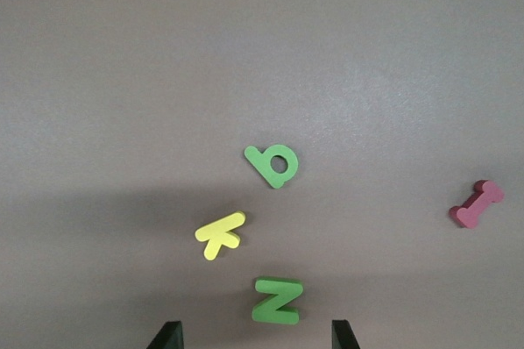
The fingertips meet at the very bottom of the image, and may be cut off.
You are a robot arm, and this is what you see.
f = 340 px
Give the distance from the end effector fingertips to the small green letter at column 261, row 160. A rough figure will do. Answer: 101 millimetres.
